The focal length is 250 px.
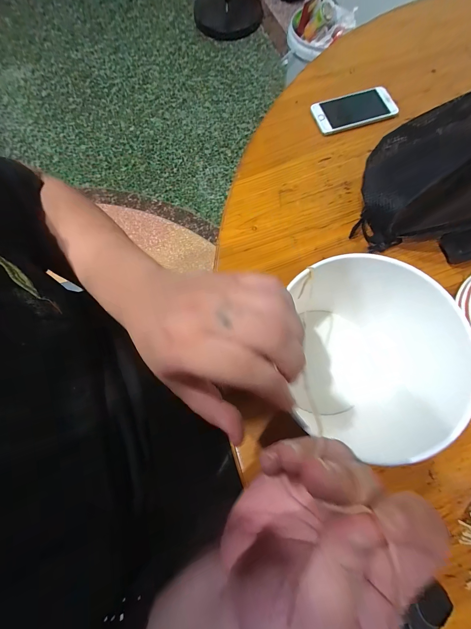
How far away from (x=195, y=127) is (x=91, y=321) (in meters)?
1.537

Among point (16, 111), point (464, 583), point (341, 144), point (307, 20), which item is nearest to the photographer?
point (464, 583)

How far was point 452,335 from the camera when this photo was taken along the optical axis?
0.204 m

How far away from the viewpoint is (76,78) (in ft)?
4.736

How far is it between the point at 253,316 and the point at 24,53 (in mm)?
2454

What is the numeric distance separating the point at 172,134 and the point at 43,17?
1236mm

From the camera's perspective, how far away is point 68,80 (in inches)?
56.46

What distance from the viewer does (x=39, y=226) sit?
0.242m

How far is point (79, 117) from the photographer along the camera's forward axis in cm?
141.3

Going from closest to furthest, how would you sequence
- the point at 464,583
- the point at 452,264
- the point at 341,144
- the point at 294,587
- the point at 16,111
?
1. the point at 294,587
2. the point at 464,583
3. the point at 452,264
4. the point at 341,144
5. the point at 16,111

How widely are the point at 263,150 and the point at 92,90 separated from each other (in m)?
1.673

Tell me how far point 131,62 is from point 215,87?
21.58 inches

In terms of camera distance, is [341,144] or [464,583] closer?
[464,583]

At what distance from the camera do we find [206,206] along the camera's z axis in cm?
125.1

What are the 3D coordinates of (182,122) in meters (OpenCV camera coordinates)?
(-0.291, -1.045, 1.379)

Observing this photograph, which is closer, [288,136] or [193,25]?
[288,136]

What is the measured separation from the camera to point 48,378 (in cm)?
23.5

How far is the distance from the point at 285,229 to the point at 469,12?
21.89 inches

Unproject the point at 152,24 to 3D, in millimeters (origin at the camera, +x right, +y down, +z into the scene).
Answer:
(-525, -1837, 1604)

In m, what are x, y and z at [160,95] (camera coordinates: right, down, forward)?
(-0.420, -1.226, 1.417)

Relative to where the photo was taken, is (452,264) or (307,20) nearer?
(452,264)

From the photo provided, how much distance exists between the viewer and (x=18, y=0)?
1.579 metres

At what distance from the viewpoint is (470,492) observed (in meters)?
0.290
